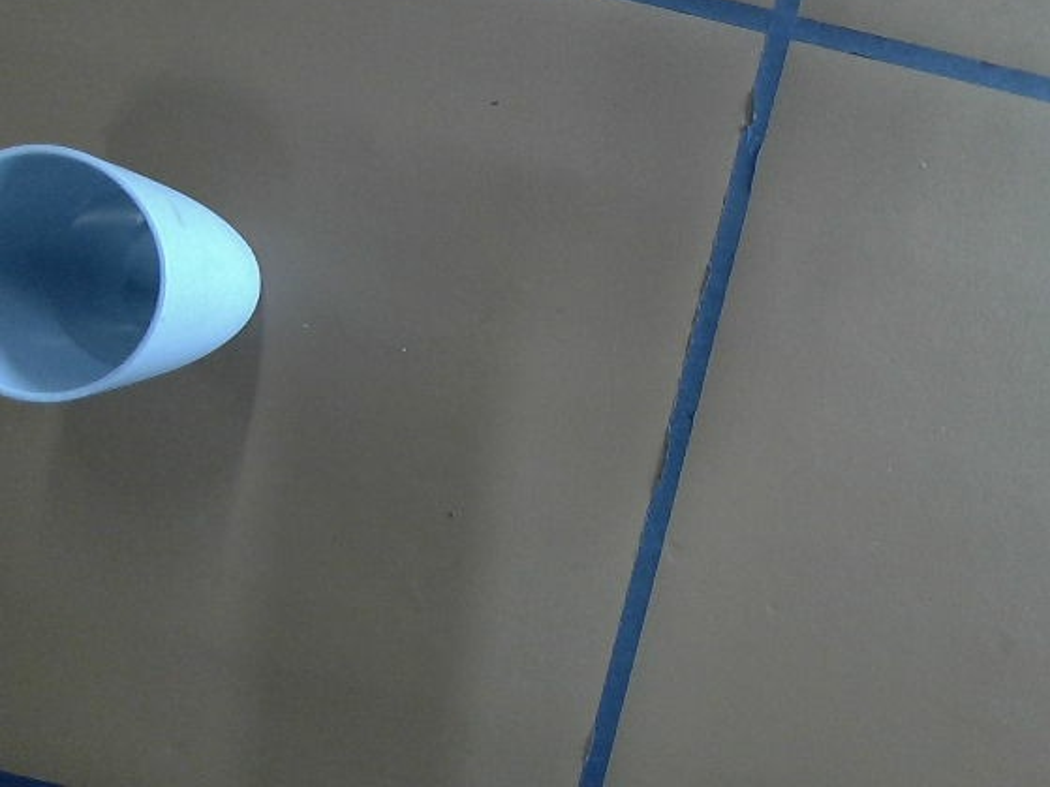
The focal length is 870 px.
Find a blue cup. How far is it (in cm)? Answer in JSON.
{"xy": [126, 280], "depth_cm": 35.2}
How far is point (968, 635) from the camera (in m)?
0.37
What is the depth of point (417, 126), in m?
0.37
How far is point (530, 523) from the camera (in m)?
0.37
